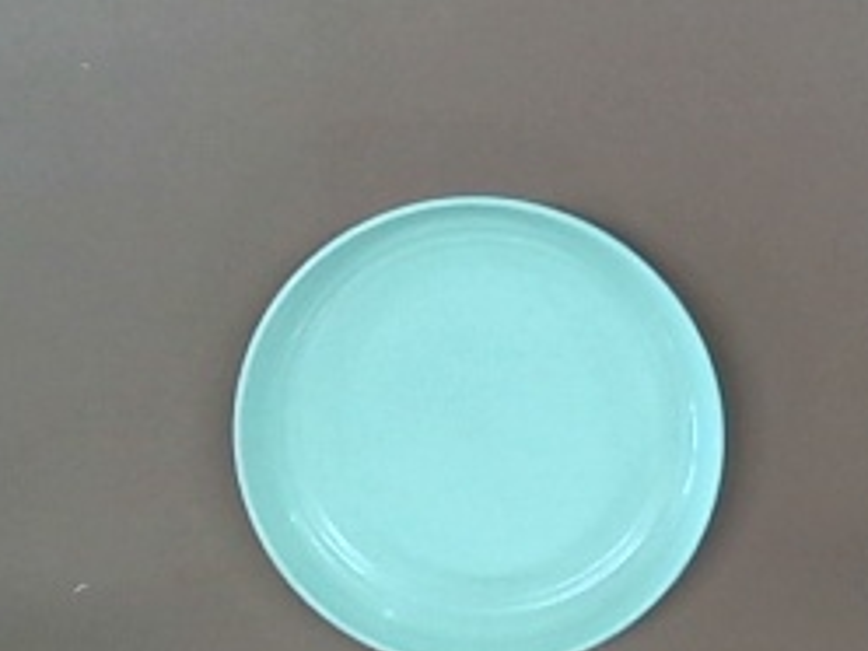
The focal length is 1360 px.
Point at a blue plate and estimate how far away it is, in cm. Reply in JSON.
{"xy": [481, 414], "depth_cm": 56.4}
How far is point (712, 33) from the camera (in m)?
0.540
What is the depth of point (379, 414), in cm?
56.4
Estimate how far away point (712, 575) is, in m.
0.581
